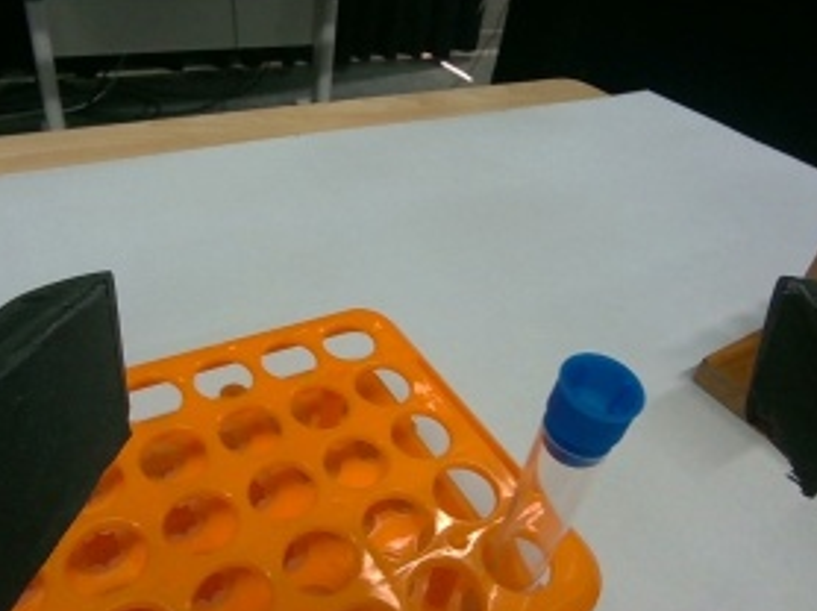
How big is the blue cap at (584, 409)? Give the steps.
Real size ≈ 2.1 cm
Opposite edges: (553, 450), (620, 365)
Apparent size = √((620 - 553)² + (450 - 365)²) = 108 px
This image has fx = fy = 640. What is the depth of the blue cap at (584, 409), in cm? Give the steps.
Distance from the camera = focal length · real size / apparent size = 640 · 2.1 / 108 = 12.4 cm
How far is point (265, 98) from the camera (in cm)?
210.4
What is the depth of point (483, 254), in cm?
36.9
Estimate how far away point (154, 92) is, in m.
2.037
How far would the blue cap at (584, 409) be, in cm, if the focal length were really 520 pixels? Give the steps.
Distance from the camera = focal length · real size / apparent size = 520 · 2.1 / 108 = 10.1 cm
